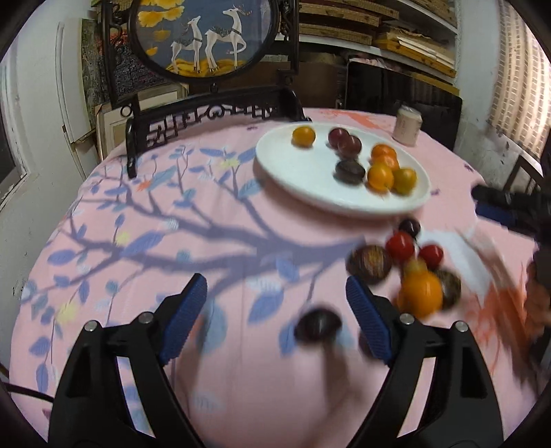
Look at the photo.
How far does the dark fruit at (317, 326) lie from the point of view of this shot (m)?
That's 0.121 metres.

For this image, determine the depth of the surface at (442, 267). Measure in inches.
The surface at (442, 267) sits about 6.8 inches away.

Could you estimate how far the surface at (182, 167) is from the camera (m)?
0.306 metres, roughly.

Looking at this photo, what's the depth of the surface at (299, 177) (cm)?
About 26.9 centimetres.

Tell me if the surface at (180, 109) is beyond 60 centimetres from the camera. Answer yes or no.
no

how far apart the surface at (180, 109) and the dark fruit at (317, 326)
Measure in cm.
I'd say 41.3 centimetres.

